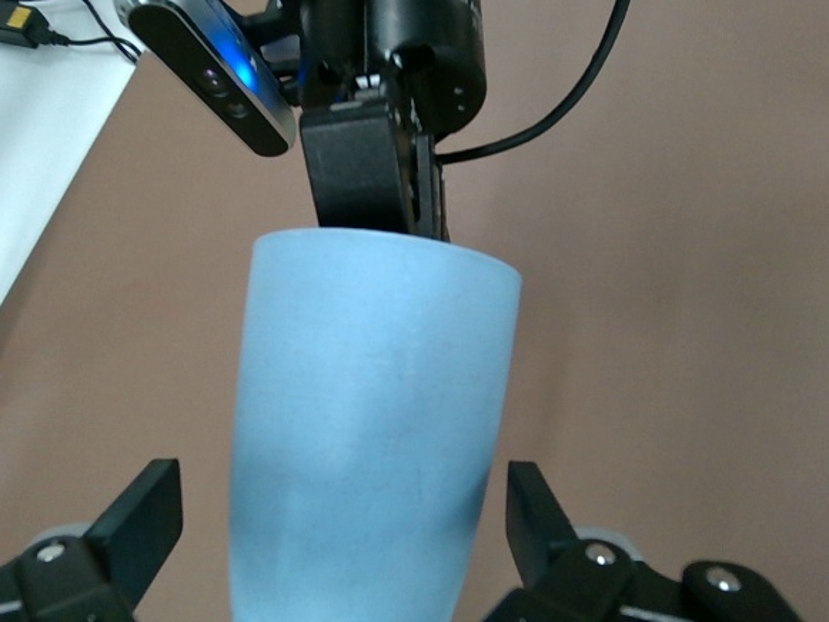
From the end effector fingertips to the cup at (374, 421) it is 1.3 inches.
